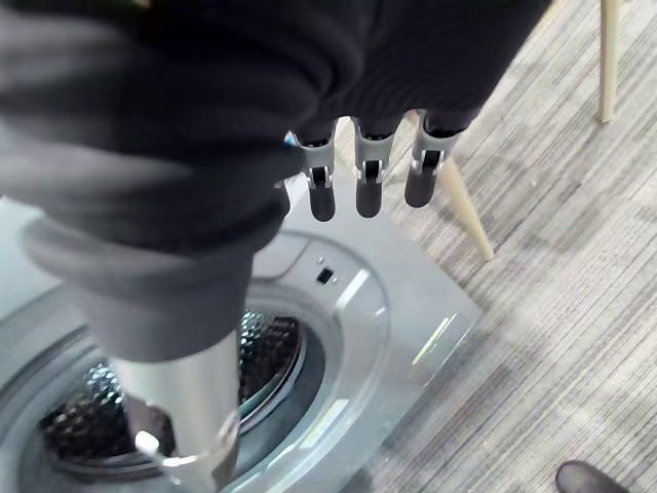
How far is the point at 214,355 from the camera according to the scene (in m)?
0.074

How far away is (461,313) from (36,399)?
0.542 meters

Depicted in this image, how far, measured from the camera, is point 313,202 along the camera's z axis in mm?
174

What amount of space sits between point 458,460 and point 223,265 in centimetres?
64.6

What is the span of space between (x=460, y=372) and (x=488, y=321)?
0.354 feet

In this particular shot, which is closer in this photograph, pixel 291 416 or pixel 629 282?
pixel 291 416

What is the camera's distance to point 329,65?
0.184 feet

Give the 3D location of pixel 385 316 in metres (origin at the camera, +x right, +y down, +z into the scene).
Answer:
(0.091, 0.068, 0.405)

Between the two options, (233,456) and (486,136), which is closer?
(233,456)

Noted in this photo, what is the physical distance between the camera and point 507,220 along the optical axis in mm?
667

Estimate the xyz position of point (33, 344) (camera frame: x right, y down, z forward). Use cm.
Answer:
(-20.2, 6.0, 23.4)

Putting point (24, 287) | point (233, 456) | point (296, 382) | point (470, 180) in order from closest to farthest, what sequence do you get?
point (233, 456) → point (24, 287) → point (296, 382) → point (470, 180)

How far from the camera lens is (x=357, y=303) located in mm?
364

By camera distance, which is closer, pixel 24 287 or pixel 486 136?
pixel 24 287

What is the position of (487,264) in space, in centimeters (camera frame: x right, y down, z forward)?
(35.2, 0.5, 65.7)

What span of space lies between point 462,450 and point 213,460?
60.3cm

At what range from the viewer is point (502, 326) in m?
0.596

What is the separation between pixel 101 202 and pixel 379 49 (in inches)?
2.26

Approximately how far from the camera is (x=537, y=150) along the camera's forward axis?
690 millimetres

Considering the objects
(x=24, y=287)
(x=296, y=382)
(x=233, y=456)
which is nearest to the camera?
(x=233, y=456)

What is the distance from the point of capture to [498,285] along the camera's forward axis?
2.063 ft

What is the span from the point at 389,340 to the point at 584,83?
727mm

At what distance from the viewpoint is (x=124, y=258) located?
2.18 inches
